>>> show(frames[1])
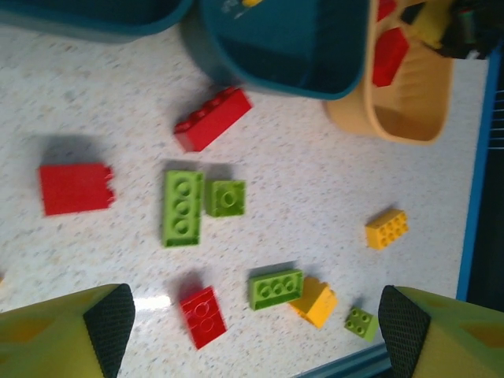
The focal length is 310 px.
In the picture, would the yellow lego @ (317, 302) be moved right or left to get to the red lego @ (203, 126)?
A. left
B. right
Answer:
A
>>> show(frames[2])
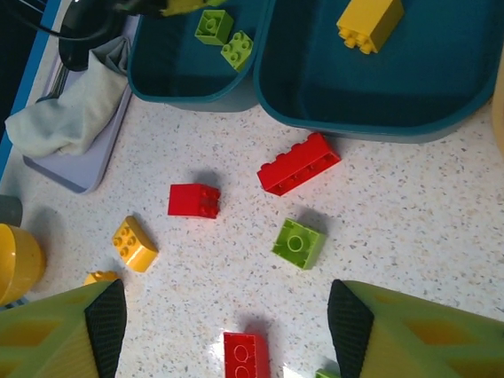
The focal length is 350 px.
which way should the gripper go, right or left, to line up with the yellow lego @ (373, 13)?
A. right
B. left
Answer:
A
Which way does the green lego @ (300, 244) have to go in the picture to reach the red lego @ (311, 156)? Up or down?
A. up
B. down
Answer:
A
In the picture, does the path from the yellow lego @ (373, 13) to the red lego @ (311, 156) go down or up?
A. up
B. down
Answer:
B
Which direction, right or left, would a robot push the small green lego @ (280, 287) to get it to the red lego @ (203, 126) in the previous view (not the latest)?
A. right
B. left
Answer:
B
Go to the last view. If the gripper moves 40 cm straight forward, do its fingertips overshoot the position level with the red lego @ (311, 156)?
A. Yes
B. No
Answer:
A
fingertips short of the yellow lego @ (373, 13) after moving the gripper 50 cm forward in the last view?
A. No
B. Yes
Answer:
A
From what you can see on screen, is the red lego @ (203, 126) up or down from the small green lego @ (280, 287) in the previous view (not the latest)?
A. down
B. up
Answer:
B
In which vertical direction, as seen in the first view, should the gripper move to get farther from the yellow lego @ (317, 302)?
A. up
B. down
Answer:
A
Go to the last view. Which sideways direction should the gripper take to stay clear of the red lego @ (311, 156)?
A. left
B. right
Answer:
A
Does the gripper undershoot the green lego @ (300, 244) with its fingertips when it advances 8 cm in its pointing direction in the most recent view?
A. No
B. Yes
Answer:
B
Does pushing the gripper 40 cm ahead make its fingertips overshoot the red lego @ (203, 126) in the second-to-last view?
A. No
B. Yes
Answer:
B
